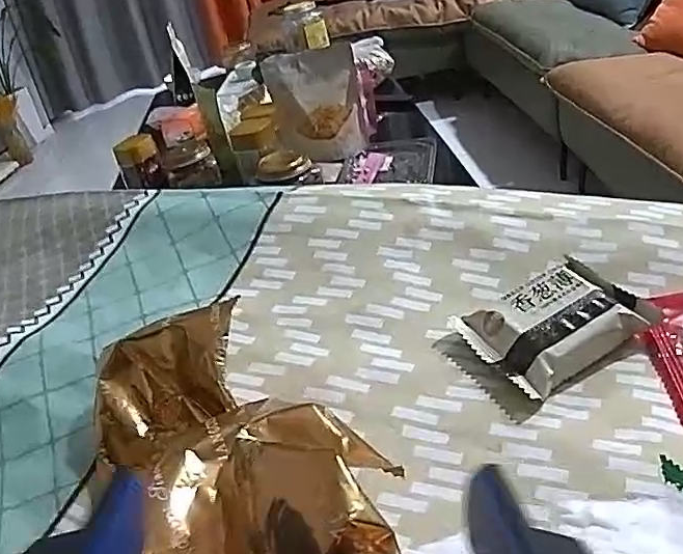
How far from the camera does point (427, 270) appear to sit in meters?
0.267

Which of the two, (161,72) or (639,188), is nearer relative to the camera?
(639,188)

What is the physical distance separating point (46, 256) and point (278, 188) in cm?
14.2

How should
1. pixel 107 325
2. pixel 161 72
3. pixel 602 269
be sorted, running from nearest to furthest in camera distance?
pixel 602 269 < pixel 107 325 < pixel 161 72

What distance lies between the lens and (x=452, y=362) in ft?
0.741

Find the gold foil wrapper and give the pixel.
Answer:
(249, 534)

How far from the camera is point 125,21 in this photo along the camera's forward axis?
3.291 metres

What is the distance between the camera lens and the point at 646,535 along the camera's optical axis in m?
0.116

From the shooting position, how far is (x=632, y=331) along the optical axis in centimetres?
21.3

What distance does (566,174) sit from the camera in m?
1.690

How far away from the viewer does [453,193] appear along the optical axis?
0.979ft

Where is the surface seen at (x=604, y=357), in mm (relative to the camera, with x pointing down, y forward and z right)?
(27, 213, 94)

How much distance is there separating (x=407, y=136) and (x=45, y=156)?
2.522 metres

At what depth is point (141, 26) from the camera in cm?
331.7

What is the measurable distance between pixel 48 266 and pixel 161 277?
8.1 centimetres

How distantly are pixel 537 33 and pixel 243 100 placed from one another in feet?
3.101

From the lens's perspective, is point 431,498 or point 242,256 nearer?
point 431,498

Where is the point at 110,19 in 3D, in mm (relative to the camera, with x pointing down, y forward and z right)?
(-1498, 3280, -1295)
